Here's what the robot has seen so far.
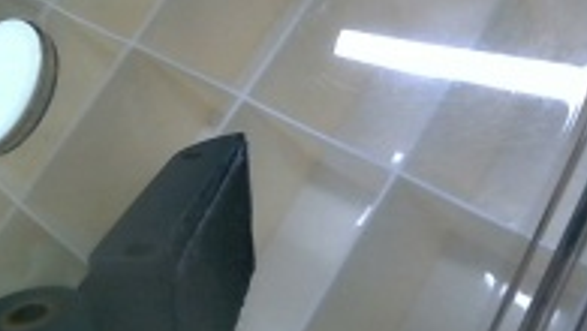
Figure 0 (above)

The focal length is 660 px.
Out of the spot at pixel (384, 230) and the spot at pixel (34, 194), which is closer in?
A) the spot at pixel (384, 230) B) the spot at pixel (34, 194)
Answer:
A
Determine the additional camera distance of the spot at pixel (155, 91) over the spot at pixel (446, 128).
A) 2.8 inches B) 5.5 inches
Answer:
A
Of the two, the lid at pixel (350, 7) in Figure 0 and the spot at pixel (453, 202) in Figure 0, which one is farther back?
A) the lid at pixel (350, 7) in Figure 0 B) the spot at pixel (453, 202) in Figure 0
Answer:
A
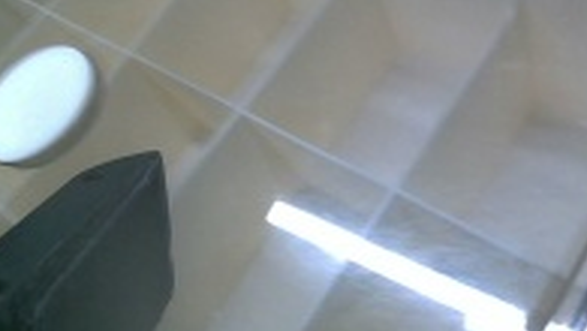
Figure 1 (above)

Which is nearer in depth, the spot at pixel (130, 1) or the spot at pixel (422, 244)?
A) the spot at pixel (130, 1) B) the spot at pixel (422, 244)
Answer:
B
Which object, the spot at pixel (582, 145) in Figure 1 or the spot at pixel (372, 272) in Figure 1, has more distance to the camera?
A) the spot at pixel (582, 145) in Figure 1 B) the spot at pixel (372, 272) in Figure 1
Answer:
A
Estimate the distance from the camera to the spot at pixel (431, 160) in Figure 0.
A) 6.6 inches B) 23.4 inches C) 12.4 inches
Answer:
A
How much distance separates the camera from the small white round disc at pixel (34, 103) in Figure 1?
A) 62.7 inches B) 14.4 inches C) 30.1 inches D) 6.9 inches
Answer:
D
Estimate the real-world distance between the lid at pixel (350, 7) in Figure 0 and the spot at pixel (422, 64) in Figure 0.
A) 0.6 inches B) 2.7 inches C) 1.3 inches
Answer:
C
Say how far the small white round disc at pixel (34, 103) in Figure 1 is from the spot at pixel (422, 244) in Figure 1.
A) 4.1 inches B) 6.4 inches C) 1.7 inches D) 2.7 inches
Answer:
A
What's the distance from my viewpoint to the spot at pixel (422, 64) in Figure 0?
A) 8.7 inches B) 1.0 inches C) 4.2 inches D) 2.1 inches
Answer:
A
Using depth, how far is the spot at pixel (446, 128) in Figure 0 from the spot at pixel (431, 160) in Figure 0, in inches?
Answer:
0.4 inches
